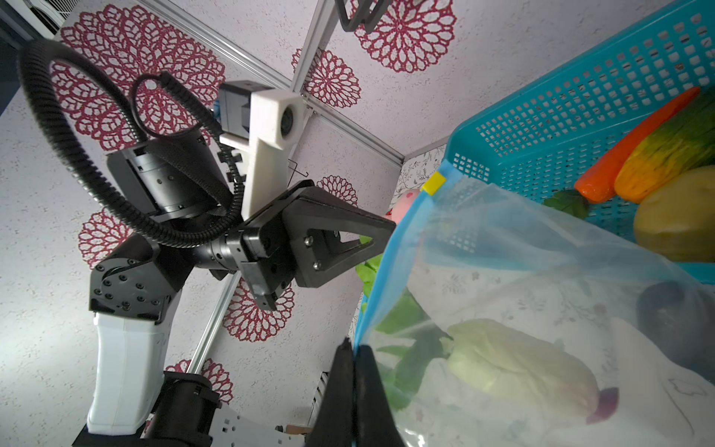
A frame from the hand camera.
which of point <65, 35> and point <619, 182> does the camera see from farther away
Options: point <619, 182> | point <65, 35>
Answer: point <65, 35>
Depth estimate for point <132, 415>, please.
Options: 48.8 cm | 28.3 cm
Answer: 28.3 cm
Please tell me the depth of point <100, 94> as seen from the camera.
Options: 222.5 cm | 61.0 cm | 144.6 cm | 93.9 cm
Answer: 61.0 cm
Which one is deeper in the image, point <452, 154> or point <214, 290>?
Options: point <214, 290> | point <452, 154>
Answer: point <214, 290>
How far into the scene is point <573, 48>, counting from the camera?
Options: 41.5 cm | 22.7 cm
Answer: 41.5 cm
